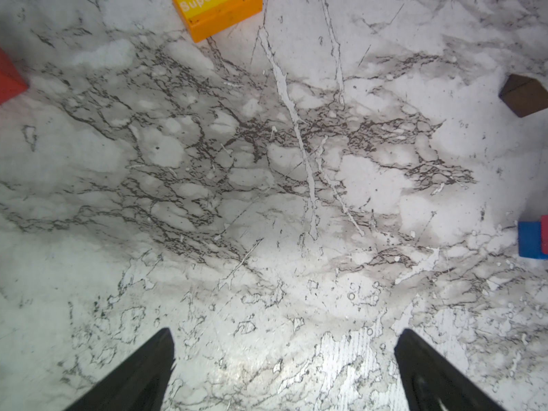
farther from camera: the surface at x=33, y=221 than the surface at x=488, y=283?

no

What's the camera depth reading for the orange block at x=217, y=14? [centimeters]

16.4 centimetres

Which one's further back, the dark brown block at x=527, y=94 or the surface at x=73, y=345?

the dark brown block at x=527, y=94

depth from camera for the surface at x=453, y=74
[centimeters]

19.8 centimetres

